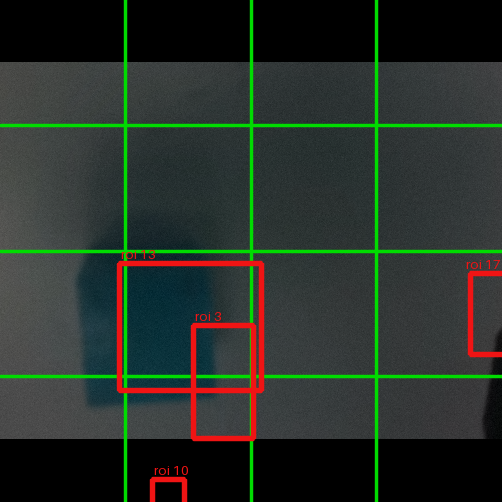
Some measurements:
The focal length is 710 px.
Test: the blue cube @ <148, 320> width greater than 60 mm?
No.
